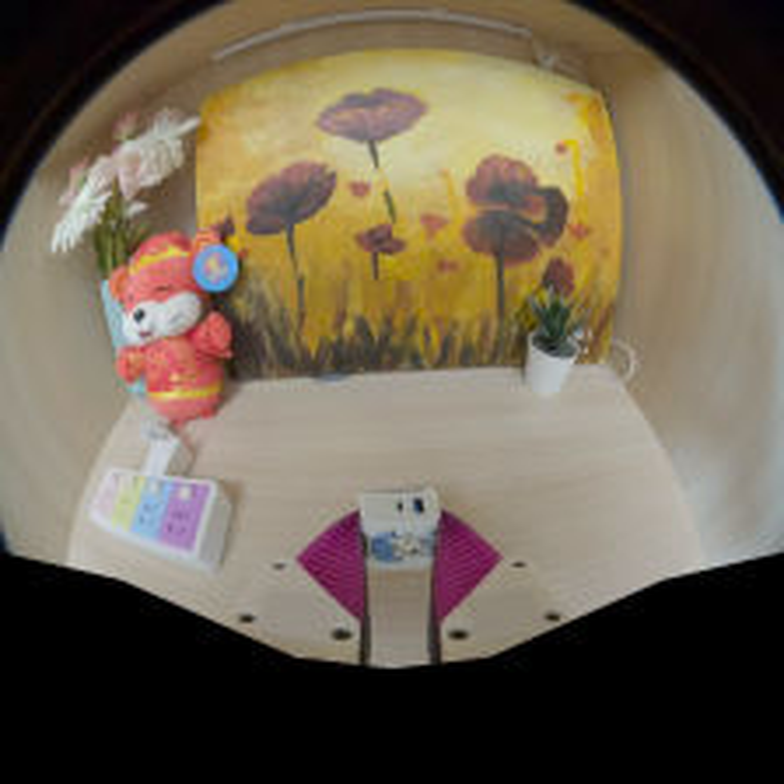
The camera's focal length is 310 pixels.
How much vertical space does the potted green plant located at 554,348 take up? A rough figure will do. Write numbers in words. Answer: twelve centimetres
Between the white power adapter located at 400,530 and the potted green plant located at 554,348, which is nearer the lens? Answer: the white power adapter
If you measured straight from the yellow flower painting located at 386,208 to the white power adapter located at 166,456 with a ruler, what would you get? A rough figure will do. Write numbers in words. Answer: thirty-three centimetres
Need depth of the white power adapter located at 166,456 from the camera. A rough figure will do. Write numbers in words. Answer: twenty-four centimetres
